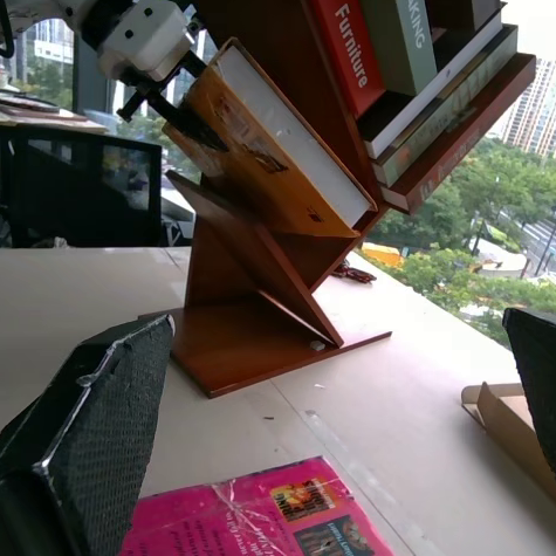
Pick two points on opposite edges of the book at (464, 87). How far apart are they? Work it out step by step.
Physical size ≈ 18.8 cm
Opposite edges: (377, 178), (518, 31)
Size in the image = √((518 - 377)² + (178 - 31)²) = 204 px
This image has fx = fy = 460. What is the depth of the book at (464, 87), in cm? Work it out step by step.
Distance = focal length · physical size / size in the image = 460 · 18.8 / 204 = 42.4 cm
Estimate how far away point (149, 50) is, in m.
0.296
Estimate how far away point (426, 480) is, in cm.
38.3
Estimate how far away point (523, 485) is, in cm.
40.0
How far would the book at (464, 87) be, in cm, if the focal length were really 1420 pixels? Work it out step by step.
Distance = focal length · physical size / size in the image = 1420 · 18.8 / 204 = 130.9 cm
